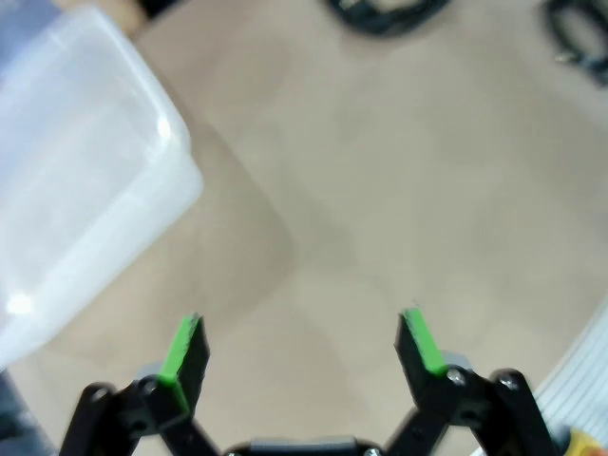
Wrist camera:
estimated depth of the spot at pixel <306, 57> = 0.318 m
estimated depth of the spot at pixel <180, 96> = 0.322 m
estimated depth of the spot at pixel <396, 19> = 0.303 m
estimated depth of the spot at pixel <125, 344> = 0.296 m
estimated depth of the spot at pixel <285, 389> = 0.285 m
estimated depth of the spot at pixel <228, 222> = 0.304 m
